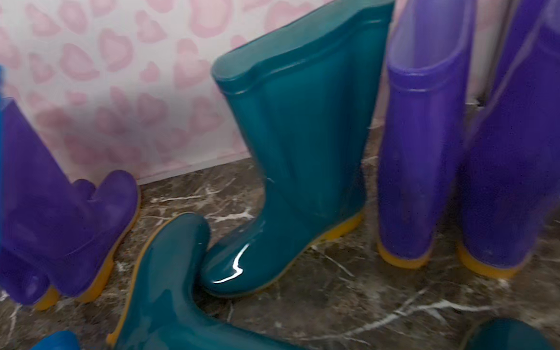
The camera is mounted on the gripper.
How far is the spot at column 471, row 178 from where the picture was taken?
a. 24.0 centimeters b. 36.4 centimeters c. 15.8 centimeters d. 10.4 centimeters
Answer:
b
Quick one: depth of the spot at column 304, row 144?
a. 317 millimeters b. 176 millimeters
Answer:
a
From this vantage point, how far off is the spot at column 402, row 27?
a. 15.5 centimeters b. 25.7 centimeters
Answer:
b
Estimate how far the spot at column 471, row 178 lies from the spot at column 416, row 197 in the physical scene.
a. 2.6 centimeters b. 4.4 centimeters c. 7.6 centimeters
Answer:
c
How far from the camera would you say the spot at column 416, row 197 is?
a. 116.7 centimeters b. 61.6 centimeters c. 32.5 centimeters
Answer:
c
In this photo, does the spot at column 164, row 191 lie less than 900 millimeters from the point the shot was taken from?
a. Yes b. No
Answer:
a
